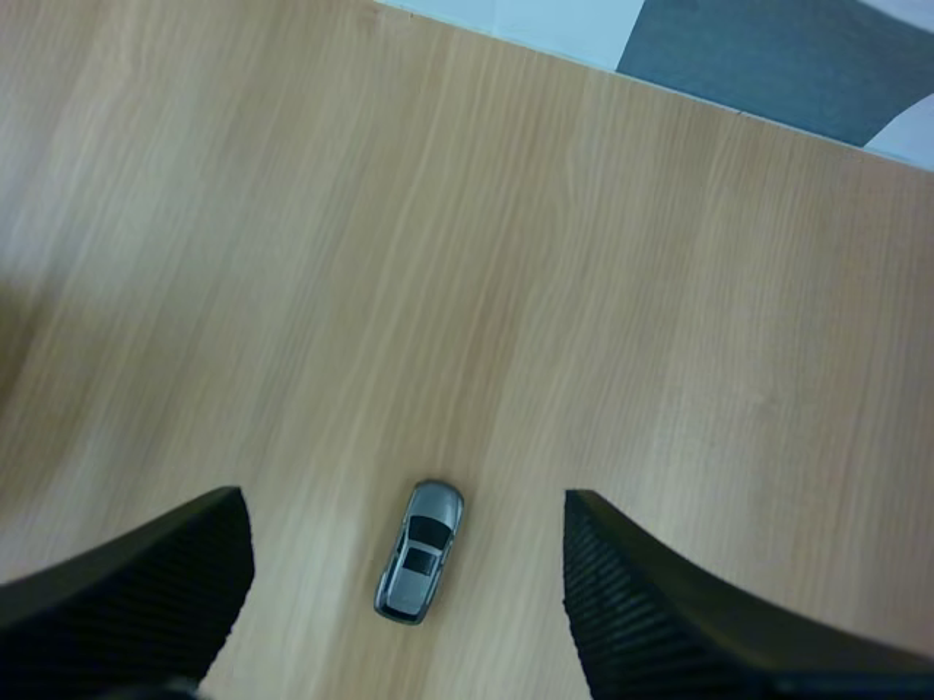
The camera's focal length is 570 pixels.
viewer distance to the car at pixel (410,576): 26.1 cm
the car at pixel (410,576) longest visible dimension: 6.6 cm
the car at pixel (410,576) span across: 2.5 cm
